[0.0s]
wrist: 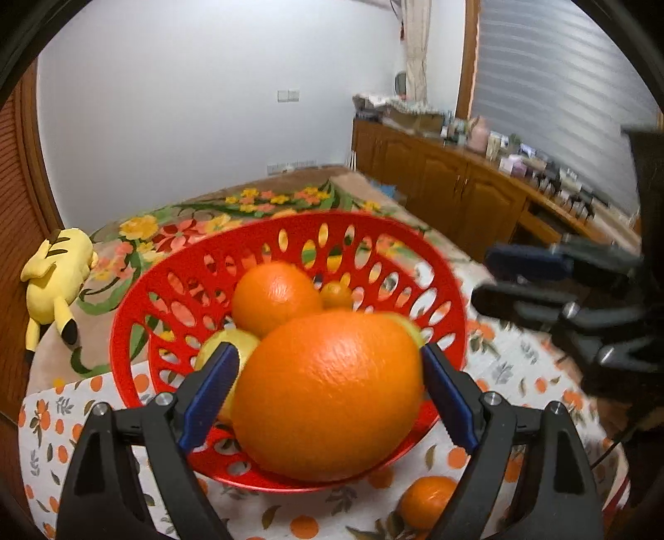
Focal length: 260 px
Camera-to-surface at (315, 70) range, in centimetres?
around 146.8cm

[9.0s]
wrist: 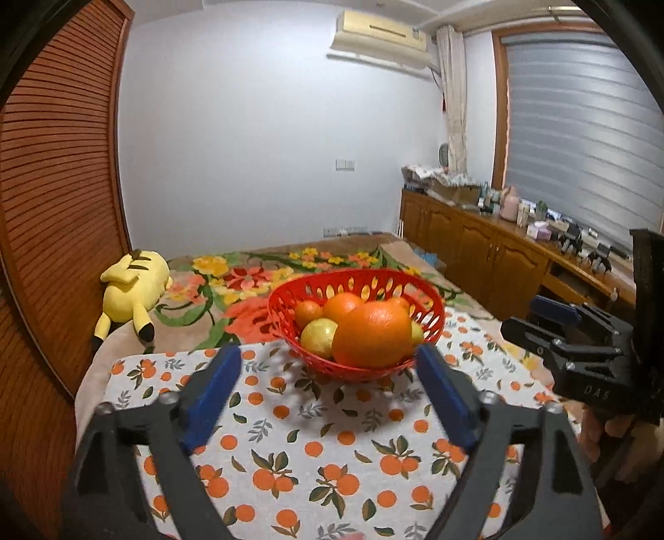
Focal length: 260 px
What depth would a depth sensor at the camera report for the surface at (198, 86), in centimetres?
around 135.1cm

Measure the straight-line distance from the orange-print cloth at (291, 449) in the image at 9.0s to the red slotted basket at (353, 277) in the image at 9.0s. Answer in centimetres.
around 29.9cm

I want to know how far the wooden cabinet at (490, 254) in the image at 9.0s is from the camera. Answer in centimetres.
around 138.6cm

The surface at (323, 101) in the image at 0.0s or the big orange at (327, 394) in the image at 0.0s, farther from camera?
the surface at (323, 101) in the image at 0.0s

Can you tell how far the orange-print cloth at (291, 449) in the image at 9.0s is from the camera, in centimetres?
around 24.0cm

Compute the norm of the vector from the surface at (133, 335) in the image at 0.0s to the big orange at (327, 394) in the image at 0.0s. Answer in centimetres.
around 66.4cm

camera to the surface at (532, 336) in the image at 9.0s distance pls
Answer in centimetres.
around 14.1cm

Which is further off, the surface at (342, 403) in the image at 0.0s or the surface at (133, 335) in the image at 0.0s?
the surface at (133, 335) in the image at 0.0s

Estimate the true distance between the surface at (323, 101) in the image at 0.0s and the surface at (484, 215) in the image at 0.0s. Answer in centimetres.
around 146.5cm

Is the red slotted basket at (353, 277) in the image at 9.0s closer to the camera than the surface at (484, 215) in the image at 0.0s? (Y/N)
Y

